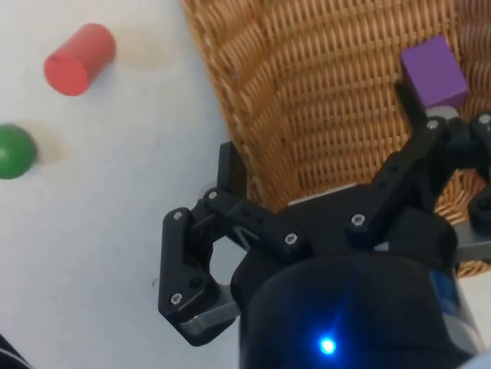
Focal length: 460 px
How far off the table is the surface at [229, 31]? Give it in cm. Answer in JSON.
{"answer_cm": 4}
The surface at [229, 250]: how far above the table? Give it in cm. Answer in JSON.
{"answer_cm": 0}
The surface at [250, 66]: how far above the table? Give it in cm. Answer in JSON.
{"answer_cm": 4}
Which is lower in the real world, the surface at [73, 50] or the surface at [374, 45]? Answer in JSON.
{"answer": "surface at [374, 45]"}
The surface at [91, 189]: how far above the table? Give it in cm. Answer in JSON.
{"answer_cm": 0}
